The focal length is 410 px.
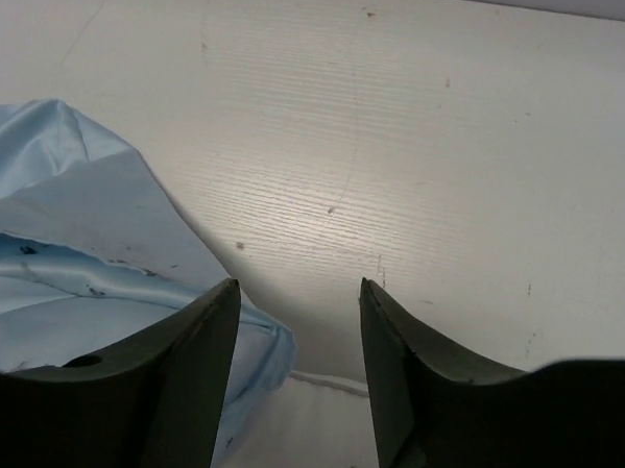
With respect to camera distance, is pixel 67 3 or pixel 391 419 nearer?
pixel 391 419

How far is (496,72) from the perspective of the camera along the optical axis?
1.017 ft

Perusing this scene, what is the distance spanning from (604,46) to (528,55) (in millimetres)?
56

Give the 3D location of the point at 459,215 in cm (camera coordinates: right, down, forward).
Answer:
(10.9, -1.4, 30.3)

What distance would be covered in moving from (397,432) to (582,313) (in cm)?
27.8

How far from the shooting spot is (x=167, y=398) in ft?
0.250

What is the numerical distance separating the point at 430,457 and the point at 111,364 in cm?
5.7

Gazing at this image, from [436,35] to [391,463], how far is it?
316 millimetres

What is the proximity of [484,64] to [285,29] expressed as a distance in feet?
0.515

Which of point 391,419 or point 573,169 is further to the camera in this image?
point 573,169

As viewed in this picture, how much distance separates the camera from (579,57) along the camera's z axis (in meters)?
0.306

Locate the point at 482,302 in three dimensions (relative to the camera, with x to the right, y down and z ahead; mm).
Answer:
(125, 51, 297)

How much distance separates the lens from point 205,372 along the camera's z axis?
0.332ft

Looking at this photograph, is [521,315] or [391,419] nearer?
[391,419]

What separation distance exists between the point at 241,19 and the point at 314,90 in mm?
85

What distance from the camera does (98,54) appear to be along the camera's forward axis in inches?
13.30

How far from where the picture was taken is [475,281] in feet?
0.978

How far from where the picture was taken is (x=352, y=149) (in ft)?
1.028

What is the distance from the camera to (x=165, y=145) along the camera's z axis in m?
0.326

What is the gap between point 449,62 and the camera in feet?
1.028

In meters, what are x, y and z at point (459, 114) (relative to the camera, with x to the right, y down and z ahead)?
(0.112, -0.091, 0.309)
